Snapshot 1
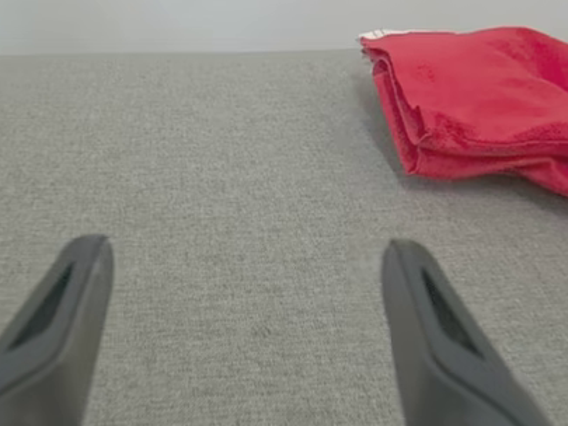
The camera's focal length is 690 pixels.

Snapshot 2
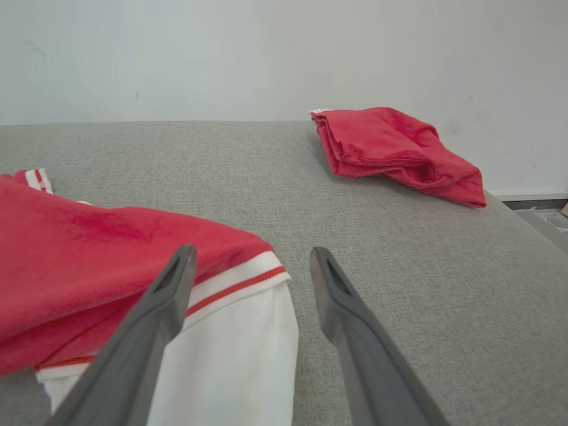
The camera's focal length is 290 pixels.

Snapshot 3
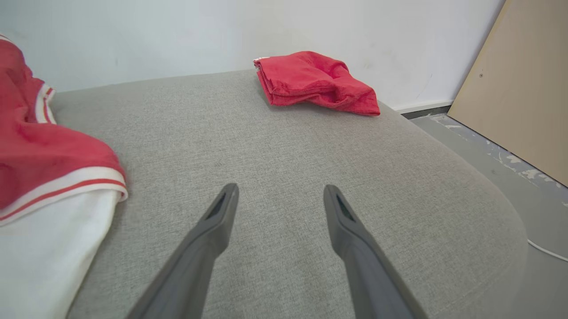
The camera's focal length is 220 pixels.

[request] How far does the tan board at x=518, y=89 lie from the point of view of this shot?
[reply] Its depth is about 753 mm.
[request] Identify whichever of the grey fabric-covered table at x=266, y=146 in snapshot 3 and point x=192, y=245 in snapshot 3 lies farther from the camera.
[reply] The grey fabric-covered table at x=266, y=146 in snapshot 3 is further away.
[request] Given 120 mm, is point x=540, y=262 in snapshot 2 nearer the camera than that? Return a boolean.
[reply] False
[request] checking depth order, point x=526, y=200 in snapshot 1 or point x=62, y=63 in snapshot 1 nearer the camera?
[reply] Point x=526, y=200 in snapshot 1 is nearer the lens.
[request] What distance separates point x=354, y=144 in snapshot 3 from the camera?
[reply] 245 mm, roughly.
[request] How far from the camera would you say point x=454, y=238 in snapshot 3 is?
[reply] I'd estimate 174 mm.
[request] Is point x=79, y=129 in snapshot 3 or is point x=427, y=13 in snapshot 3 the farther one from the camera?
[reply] The farther one is point x=427, y=13 in snapshot 3.
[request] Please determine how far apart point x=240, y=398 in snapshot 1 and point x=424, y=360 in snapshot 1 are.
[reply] Roughly 143 mm in a straight line.
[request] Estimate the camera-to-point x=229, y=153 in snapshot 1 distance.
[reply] Maybe 331 mm.
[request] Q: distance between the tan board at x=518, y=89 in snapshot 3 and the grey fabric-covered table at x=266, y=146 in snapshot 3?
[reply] Somewhere around 1063 mm.
